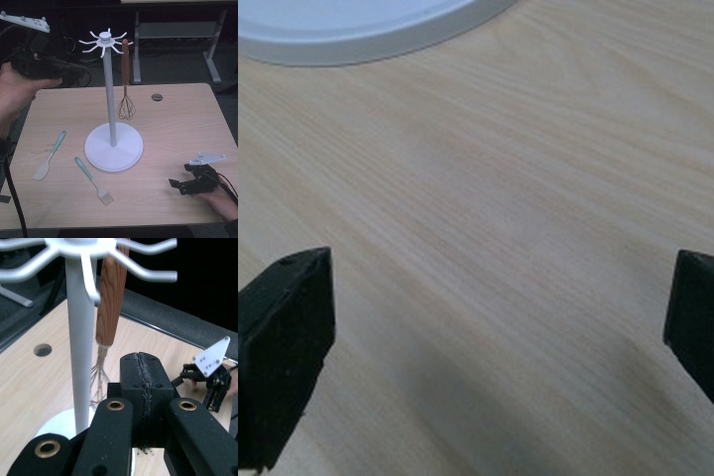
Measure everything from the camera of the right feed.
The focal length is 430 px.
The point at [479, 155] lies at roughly 15.6 centimetres from the camera.
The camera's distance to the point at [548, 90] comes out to 17.0 centimetres.
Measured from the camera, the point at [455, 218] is 14.3 centimetres away.
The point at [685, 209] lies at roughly 13.8 centimetres from the camera.
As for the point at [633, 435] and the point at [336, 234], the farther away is the point at [336, 234].
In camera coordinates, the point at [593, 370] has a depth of 11.5 centimetres.
